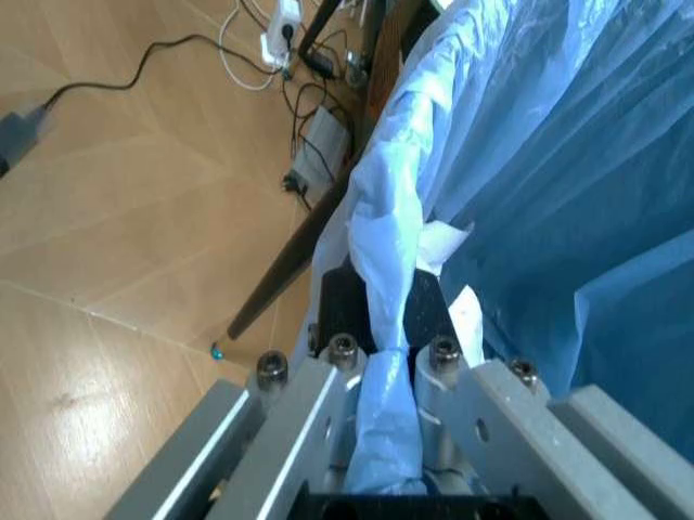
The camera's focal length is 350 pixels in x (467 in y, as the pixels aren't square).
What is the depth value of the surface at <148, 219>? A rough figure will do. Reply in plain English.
In this image, the depth of the surface at <148, 219> is roughly 841mm.
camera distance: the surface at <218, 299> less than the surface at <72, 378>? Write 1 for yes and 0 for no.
0
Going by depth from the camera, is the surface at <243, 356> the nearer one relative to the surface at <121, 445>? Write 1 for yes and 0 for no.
0
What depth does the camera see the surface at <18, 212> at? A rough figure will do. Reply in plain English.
The surface at <18, 212> is at a depth of 716mm.
